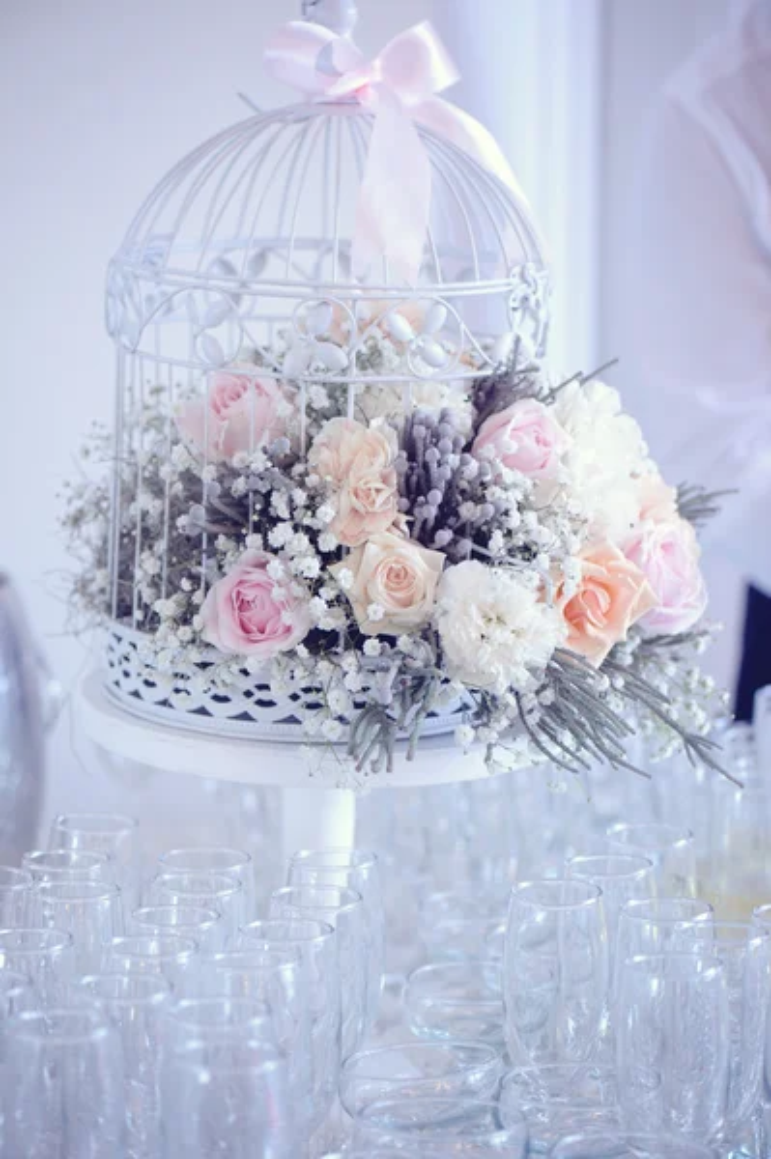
How wide is the champagne glass at pixel (555, 972) where the fingers would close on it?
about 0.2 feet

I'd like the real length of the pink ribbon bow at pixel (393, 128), please.
about 0.5 feet

Report the longest visible dimension of the floral arrangement at pixel (412, 557).
about 1.2 feet

Estimate the camera's range to the drinking glass at pixel (315, 995).
about 3.8 feet

